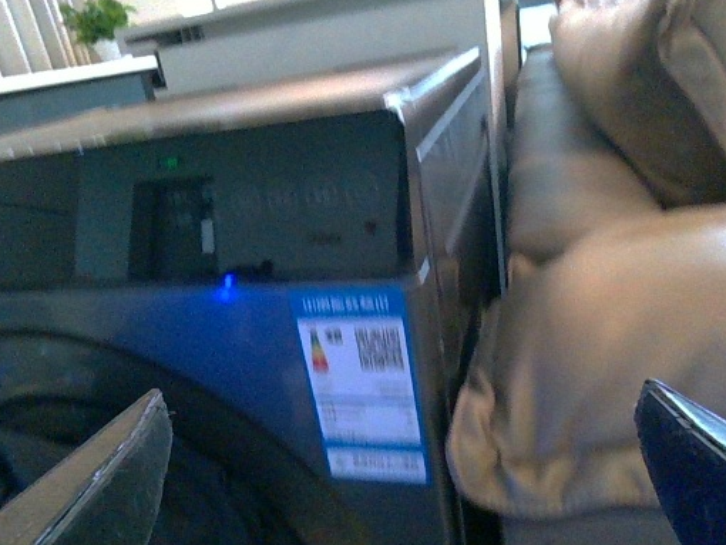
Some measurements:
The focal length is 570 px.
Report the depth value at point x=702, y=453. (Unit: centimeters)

8.4 cm

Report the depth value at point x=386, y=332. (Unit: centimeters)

30.8 cm

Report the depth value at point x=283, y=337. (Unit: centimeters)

32.9 cm

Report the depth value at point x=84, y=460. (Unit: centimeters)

7.8 cm

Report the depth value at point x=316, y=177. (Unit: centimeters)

29.5 cm

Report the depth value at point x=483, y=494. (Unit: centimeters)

32.1 cm

